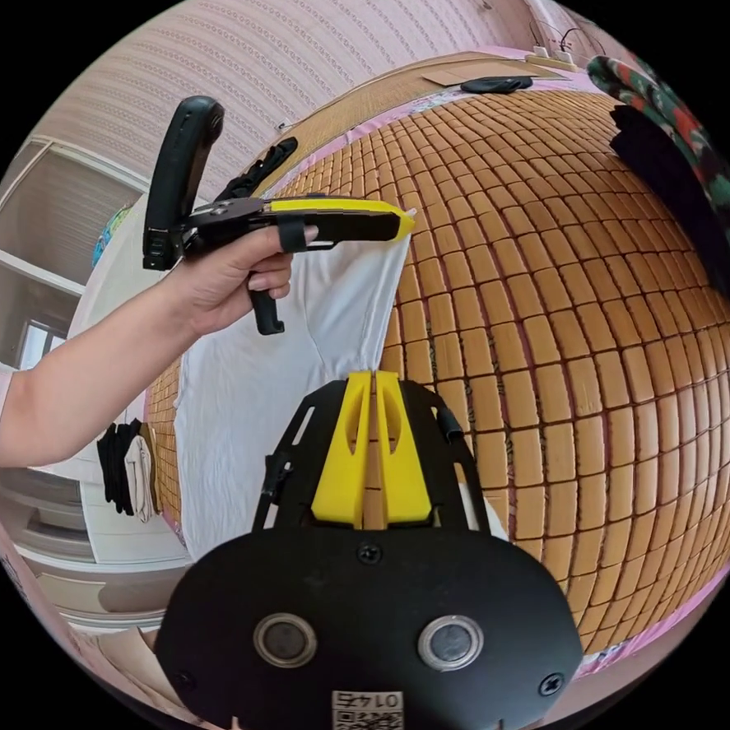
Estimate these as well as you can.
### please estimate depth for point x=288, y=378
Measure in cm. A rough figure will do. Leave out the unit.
25

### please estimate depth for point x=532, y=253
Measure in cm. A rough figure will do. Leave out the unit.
14

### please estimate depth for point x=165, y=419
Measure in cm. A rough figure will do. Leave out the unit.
53

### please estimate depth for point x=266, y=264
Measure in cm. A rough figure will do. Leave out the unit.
15

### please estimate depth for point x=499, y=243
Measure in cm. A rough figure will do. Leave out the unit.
16

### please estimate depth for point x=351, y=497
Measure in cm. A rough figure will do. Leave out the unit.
6

